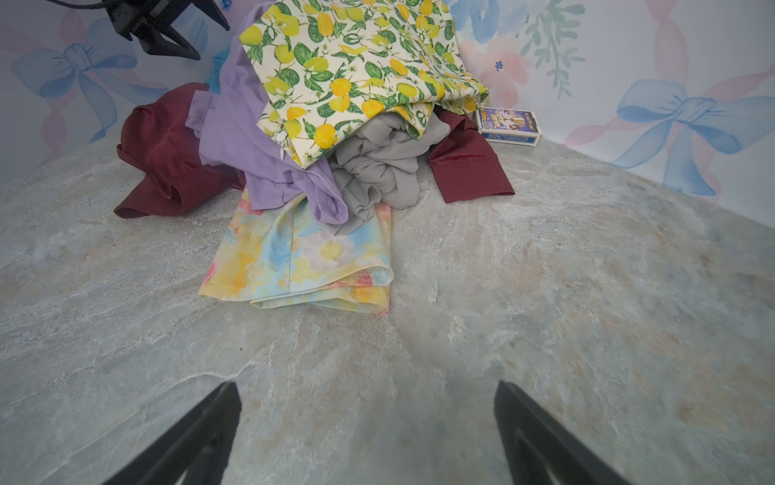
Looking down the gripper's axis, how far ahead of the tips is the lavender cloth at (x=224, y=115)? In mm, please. 285
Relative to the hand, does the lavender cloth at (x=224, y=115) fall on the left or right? left
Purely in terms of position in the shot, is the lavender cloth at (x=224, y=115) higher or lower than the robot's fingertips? higher
